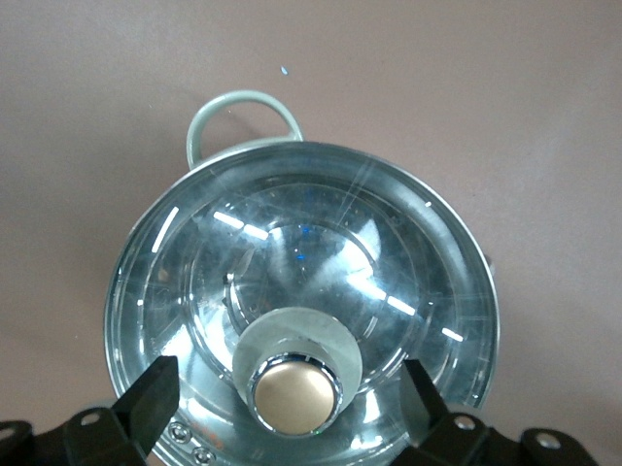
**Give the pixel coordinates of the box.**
no box in view

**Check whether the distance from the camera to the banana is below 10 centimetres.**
no banana in view

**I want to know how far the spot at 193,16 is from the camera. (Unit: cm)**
32.6 centimetres

